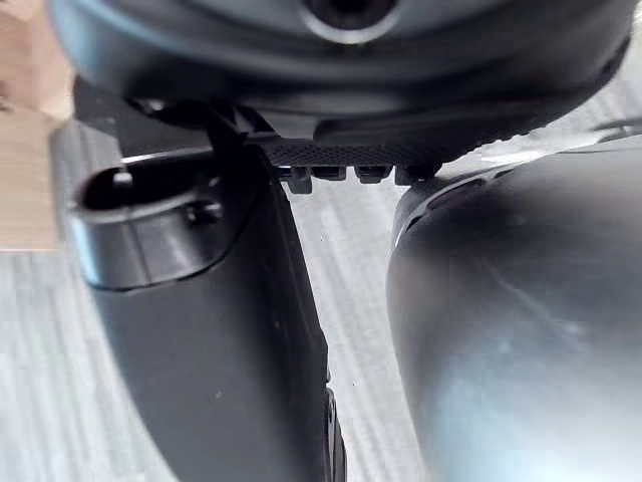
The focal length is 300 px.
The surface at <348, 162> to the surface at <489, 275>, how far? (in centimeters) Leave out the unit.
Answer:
5.4
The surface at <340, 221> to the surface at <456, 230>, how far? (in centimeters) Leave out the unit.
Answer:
52.8
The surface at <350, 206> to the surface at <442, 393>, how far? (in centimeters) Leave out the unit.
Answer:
54.8
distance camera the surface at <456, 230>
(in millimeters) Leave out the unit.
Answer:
80
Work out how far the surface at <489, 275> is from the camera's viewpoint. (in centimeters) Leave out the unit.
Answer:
6.6
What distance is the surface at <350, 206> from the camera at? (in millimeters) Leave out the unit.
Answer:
600
